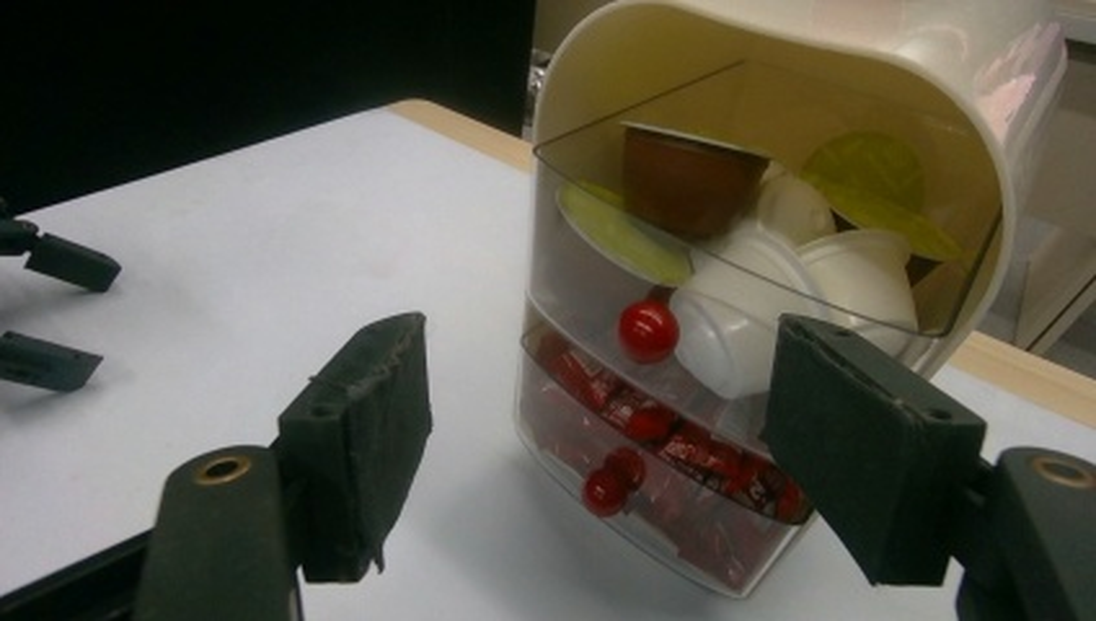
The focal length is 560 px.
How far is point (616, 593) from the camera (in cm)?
23.4
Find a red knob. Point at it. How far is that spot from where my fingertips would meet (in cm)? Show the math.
Where the fingertips would meet: pixel (591, 343), depth ≈ 11.2 cm
Red knob: pixel (650, 332), depth ≈ 14.9 cm
Forward = object depth − fingertip depth = 14.9 − 11.2 = 3.7 cm
Right of the fingertips ≈ 1.8 cm
Down from the fingertips ≈ -0.1 cm
Straight-line distance = √(forward² + right² + down²) = √(3.7² + 1.8² + (-0.1)²) = 4.1 cm
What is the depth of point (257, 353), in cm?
31.8
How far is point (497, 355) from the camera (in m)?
0.332
